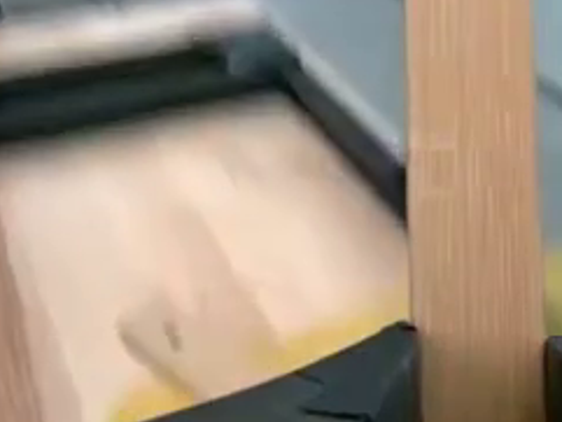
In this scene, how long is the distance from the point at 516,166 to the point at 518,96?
0.011m

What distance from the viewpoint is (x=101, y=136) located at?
49.9 cm

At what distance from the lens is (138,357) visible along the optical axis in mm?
350

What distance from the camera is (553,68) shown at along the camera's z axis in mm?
2492

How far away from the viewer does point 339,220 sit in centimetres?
42.6

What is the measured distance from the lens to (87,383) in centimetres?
33.9

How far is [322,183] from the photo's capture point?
17.83 inches

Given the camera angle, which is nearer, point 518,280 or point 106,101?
point 518,280

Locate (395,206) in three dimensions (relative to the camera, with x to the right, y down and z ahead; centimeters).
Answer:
(6.6, -0.3, 42.8)

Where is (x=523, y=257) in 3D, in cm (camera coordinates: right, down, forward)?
(3.5, 0.7, 10.4)

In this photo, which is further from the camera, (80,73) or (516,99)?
(80,73)

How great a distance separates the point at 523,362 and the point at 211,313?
279 mm

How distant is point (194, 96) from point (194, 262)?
6.12 inches

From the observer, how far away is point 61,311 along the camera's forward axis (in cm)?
37.6

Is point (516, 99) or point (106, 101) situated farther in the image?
point (106, 101)

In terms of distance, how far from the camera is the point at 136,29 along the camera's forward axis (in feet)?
2.006

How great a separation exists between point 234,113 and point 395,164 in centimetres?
13.4

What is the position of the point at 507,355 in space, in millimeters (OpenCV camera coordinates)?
(32, 20, 101)

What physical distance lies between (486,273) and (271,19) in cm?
51.7

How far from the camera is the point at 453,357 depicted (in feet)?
0.337

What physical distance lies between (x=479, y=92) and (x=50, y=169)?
1.296 feet
